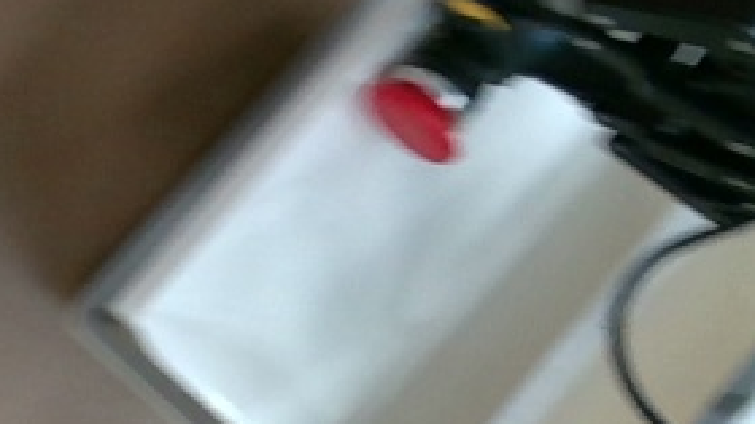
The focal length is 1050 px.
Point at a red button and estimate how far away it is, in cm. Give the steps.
Location: (403, 103)
Edges: (374, 84), (456, 150)
Apparent span = sqrt((456 - 374)**2 + (150 - 84)**2) = 105 px
Physical span ~ 3.8 cm
Distance = focal length * physical span / apparent span = 1050 * 3.8 / 105 = 38.0 cm
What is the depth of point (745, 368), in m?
0.415
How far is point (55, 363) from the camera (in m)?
0.575
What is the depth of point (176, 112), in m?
0.525
